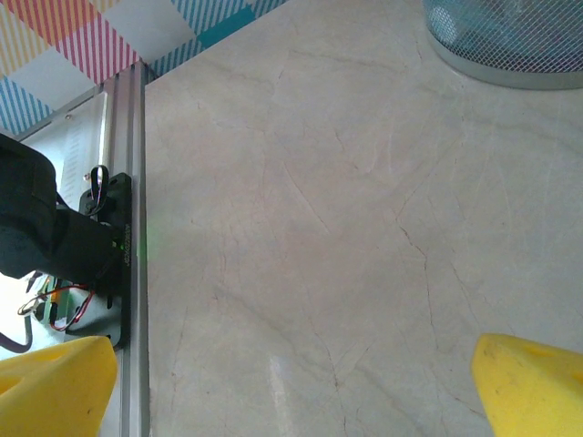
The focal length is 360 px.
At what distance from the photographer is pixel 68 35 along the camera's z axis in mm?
477

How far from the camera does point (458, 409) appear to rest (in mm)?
198

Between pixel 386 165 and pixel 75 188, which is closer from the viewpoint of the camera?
pixel 386 165

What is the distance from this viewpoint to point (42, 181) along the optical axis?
0.278m

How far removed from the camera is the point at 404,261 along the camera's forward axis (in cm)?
24.5

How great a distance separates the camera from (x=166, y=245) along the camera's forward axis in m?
0.343

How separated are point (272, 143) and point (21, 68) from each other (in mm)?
416

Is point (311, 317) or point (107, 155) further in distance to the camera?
point (107, 155)

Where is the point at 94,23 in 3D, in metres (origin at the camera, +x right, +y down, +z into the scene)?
(-0.256, -0.261, 0.471)

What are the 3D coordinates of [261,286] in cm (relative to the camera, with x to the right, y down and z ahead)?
(-2.0, 5.2, 28.2)

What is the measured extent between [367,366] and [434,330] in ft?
0.156

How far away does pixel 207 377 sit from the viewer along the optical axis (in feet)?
0.878

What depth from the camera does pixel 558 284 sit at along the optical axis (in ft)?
0.670

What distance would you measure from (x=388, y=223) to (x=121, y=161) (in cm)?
33.3

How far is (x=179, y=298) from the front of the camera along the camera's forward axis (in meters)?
0.310

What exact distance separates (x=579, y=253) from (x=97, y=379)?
24.8 centimetres

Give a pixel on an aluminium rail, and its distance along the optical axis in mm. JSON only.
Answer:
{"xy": [139, 200], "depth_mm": 388}

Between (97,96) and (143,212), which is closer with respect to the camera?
(143,212)
